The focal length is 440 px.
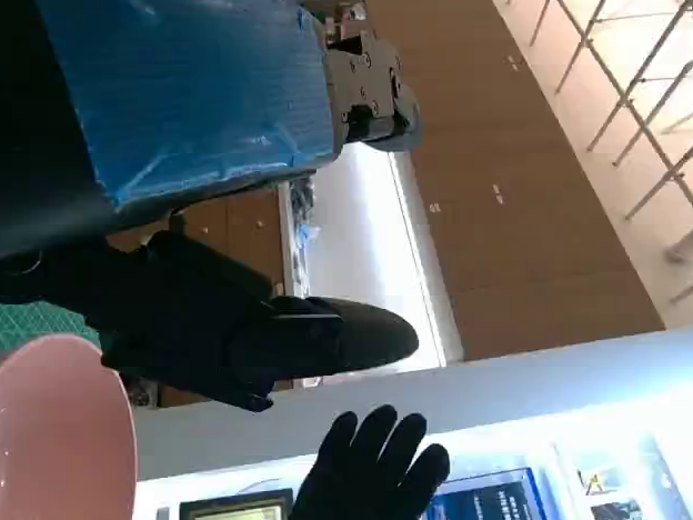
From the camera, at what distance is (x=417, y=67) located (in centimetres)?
253.1

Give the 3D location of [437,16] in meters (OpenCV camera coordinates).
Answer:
(0.574, -1.547, 2.749)

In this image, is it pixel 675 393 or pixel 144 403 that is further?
pixel 144 403

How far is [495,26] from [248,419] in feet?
8.977

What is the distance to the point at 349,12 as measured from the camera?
129.92 inches

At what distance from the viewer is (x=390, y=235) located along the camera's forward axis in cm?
239.9

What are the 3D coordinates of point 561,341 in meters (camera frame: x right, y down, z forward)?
(0.847, 0.322, 1.701)

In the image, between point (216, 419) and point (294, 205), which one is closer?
point (216, 419)

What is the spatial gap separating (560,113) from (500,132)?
0.799 meters

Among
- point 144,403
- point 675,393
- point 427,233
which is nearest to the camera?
point 675,393

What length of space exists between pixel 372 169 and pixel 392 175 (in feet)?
0.863

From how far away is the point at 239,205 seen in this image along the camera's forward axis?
81.87 inches

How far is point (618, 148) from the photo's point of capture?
8.482ft

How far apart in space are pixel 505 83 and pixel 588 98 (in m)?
0.760

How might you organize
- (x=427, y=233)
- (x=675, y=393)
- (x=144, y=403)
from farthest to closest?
(x=427, y=233)
(x=144, y=403)
(x=675, y=393)

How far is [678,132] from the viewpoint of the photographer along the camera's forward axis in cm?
250.1

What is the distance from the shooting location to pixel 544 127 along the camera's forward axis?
2.261 meters

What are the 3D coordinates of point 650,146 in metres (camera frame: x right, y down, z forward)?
(1.802, -0.675, 2.554)

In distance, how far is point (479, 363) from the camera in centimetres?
101.0

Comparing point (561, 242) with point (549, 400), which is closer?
point (549, 400)

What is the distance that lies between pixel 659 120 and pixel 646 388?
2266 millimetres

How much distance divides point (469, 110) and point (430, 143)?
319mm

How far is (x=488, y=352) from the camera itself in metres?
1.708
